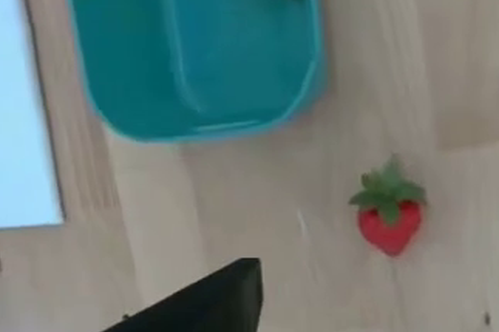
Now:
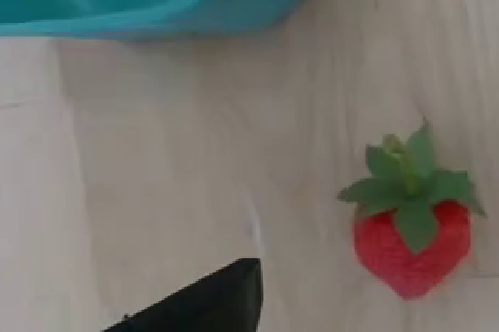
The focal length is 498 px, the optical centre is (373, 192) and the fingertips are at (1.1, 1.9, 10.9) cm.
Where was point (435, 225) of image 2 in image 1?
[400, 214]
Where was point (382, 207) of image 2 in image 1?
[372, 206]
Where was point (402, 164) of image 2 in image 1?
[381, 183]
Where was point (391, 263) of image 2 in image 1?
[379, 237]
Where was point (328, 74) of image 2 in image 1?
[337, 138]
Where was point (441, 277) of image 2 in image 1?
[408, 242]
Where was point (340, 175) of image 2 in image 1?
[348, 190]
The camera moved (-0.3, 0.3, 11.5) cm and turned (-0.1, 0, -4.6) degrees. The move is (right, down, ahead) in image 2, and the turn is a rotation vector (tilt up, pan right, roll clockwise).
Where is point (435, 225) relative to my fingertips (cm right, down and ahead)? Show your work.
Match in image 1: (400, 214)
Lens distortion: small
Without the rotation = (400, 214) rotated by (0.1, 0, 4.6) degrees = (398, 215)
Shift in x = 398 - 435 = -37 px
Pixels from centre = 398 - 373 = 25 px
Depth = (focal length * move right - pixels from centre * move ahead) / shift = (498 * (-0.3) - 25 * 11.5) / (-37) = (-149.4 - 287.5) / (-37) = -436.9 / (-37) = 11.8 cm
Right of the camera = (x - centre x) * depth / focal length = (435 - 373) * 11.8 / 498 = 1.5 cm
Down from the camera = (y - centre y) * depth / focal length = (225 - 192) * 11.8 / 498 = 0.8 cm
Offset = (right, down, depth) - fingertips = (1.5, 0.8, 11.8) - (1.1, 1.9, 10.9) = (0.4, -1.1, 0.9) cm
Between the fingers? maybe
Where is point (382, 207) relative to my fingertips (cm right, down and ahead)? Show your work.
Match in image 1: (372, 206)
Lens distortion: small
Without the rotation = (372, 206) rotated by (0.1, 0, 4.6) degrees = (371, 205)
Shift in x = 371 - 382 = -11 px
Pixels from centre = 371 - 373 = -2 px
Depth = (focal length * move right - pixels from centre * move ahead) / shift = (498 * (-0.3) - (-2) * 11.5) / (-11) = (-149.4 - (-23)) / (-11) = -126.4 / (-11) = 11.5 cm
Right of the camera = (x - centre x) * depth / focal length = (382 - 373) * 11.5 / 498 = 0.2 cm
Down from the camera = (y - centre y) * depth / focal length = (207 - 192) * 11.5 / 498 = 0.3 cm
Offset = (right, down, depth) - fingertips = (0.2, 0.3, 11.5) - (1.1, 1.9, 10.9) = (-0.9, -1.6, 0.6) cm
Between the fingers? maybe
